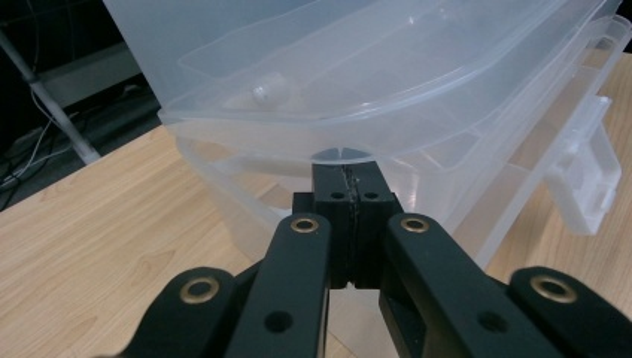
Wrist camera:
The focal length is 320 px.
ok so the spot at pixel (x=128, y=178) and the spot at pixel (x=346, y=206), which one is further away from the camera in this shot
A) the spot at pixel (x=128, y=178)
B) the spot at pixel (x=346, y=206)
A
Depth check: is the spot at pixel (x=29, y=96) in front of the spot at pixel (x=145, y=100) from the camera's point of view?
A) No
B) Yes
B
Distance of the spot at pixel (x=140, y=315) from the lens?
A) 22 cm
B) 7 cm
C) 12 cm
A
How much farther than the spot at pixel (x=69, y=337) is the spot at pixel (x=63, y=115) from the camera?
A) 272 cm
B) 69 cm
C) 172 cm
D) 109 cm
D
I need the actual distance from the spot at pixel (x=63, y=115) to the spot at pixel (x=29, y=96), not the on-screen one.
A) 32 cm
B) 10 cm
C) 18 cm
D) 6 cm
A
